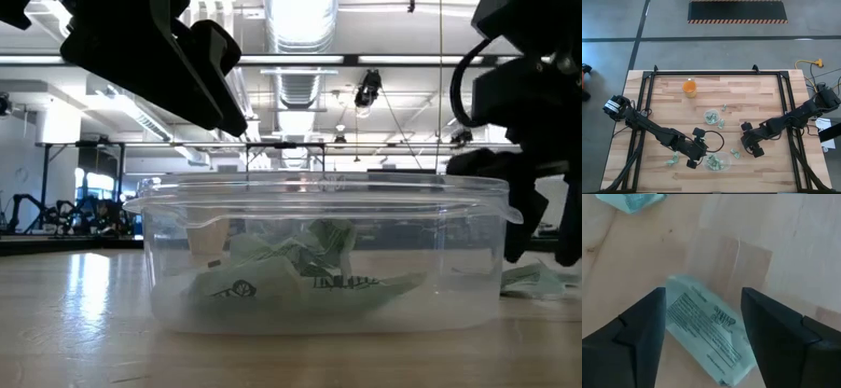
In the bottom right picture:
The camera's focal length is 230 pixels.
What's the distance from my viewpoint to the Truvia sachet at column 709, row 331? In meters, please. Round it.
Its depth is about 0.11 m.
